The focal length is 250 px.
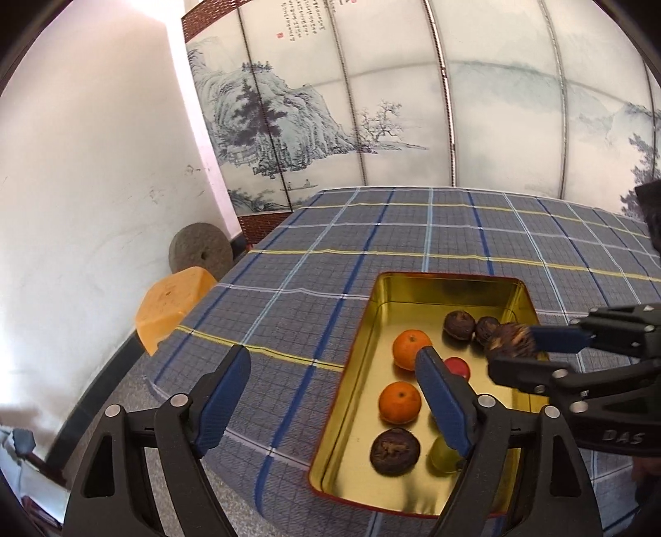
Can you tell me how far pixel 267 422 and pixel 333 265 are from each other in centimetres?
27.1

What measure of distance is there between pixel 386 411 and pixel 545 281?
1.035ft

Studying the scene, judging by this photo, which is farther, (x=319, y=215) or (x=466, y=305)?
(x=319, y=215)

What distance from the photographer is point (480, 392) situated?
19.9cm

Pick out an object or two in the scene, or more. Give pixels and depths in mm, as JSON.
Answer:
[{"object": "grey checked cloth", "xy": [330, 264], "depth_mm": 424}, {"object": "painted screen", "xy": [371, 104], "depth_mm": 919}, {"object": "round stone", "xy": [200, 253], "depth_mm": 1486}, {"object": "orange stool", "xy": [171, 303], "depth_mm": 738}]

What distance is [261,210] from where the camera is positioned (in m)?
1.585

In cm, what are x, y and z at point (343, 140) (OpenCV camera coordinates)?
(5.7, -67.2, 110.6)

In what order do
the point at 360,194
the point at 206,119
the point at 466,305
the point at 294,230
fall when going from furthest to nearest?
1. the point at 206,119
2. the point at 360,194
3. the point at 294,230
4. the point at 466,305

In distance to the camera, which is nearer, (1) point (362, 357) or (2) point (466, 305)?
(1) point (362, 357)

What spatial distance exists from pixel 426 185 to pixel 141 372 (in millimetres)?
1823

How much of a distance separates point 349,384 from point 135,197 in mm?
1575

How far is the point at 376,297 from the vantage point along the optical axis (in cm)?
28.8

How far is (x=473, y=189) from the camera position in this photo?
59.8 cm

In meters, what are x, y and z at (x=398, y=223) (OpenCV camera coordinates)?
(0.137, -0.114, 0.502)

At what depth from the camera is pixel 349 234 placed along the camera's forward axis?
0.499 meters

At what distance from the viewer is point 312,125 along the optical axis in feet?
3.670

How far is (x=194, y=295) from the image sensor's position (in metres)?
0.757

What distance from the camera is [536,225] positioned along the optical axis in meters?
0.405
